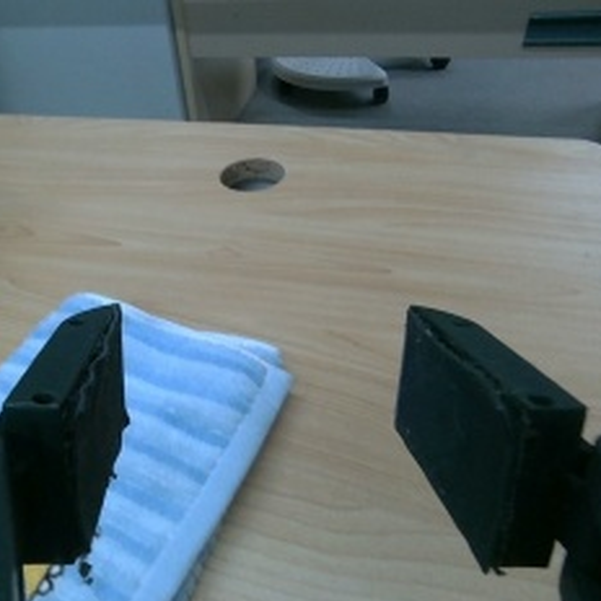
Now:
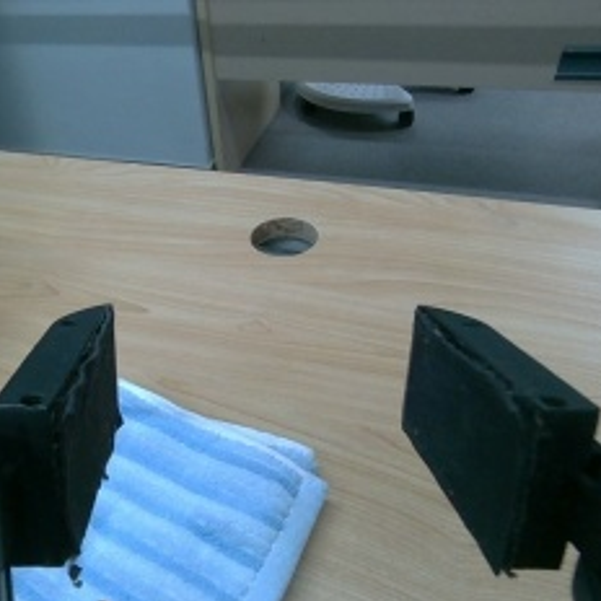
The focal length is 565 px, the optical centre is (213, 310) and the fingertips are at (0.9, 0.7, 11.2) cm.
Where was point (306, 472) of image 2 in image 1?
[271, 365]
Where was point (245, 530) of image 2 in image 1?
[212, 415]
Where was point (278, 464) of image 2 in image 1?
[244, 358]
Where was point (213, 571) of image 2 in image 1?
[183, 450]
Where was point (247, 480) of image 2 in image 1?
[214, 373]
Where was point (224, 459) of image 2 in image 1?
[192, 357]
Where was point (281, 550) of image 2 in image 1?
[246, 430]
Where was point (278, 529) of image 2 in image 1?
[244, 413]
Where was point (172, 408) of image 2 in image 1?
[142, 315]
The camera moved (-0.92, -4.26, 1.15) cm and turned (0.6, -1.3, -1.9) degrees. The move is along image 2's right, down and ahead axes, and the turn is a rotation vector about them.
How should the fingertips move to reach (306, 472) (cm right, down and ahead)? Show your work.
In image 1: (271, 365)
Lens distortion: small
With the camera's turn undone = (271, 365) rotated by (-0.6, 1.3, 1.9) degrees = (282, 373)
Disparity in y = 373 - 472 = -99 px
Pixels from centre = 373 - 310 = 63 px
Depth = (focal length * move down - pixels from centre * move ahead) / disparity = (565 * (-4.26) - 63 * 1.15) / (-99) = (-2406.9 - 72.45) / (-99) = -2479.35 / (-99) = 25.0 cm
Right of the camera = (x - centre x) * depth / focal length = (306 - 213) * 25.0 / 565 = 4.1 cm
Down from the camera = (y - centre y) * depth / focal length = (472 - 310) * 25.0 / 565 = 7.2 cm
Offset = (right, down, depth) - fingertips = (4.1, 7.2, 25.0) - (0.9, 0.7, 11.2) = (3.2, 6.5, 13.8) cm
Between the fingers? no
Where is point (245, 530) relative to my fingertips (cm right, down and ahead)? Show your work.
In image 1: (212, 415)
Lens distortion: small
With the camera's turn undone = (212, 415) rotated by (-0.6, 1.3, 1.9) degrees = (221, 421)
Disparity in y = 421 - 530 = -109 px
Pixels from centre = 421 - 310 = 111 px
Depth = (focal length * move down - pixels from centre * move ahead) / disparity = (565 * (-4.26) - 111 * 1.15) / (-109) = (-2406.9 - 127.65) / (-109) = -2534.55 / (-109) = 23.3 cm
Right of the camera = (x - centre x) * depth / focal length = (245 - 213) * 23.3 / 565 = 1.3 cm
Down from the camera = (y - centre y) * depth / focal length = (530 - 310) * 23.3 / 565 = 9.1 cm
Offset = (right, down, depth) - fingertips = (1.3, 9.1, 23.3) - (0.9, 0.7, 11.2) = (0.4, 8.4, 12.1) cm
Between the fingers? no
